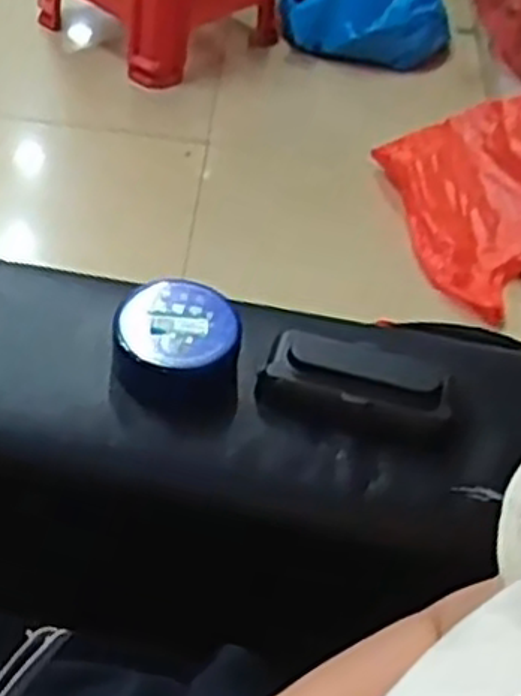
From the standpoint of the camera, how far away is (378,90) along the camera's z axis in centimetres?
191.1

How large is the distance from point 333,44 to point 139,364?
4.691ft

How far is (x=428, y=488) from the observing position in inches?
20.02

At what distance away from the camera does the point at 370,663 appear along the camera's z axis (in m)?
0.416

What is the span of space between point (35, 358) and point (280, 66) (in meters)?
1.435

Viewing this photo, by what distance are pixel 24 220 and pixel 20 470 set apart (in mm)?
1426

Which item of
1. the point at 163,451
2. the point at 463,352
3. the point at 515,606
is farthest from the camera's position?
the point at 463,352

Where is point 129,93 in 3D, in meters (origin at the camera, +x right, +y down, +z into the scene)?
(-0.238, -0.443, 1.734)

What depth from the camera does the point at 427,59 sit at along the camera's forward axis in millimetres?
1870

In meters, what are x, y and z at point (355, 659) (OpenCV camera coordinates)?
(0.044, 0.144, 0.424)

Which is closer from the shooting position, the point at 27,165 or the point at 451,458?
the point at 451,458

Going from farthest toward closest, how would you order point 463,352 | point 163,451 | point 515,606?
point 463,352 > point 163,451 > point 515,606

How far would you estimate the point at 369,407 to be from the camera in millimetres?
513

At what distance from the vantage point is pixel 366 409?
0.513 meters

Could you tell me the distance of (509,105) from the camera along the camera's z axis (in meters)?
1.571

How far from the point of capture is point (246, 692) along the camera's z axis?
45.1 centimetres

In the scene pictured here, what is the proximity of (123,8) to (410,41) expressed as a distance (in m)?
0.519

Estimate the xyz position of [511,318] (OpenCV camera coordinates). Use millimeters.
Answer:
(360, -36, 1440)

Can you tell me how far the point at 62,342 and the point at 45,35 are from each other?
1466mm

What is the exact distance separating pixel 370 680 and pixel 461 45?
1.649 m

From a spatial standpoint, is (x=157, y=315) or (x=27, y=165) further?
(x=27, y=165)

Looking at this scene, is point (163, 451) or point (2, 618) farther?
point (2, 618)

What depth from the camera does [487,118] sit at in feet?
5.131
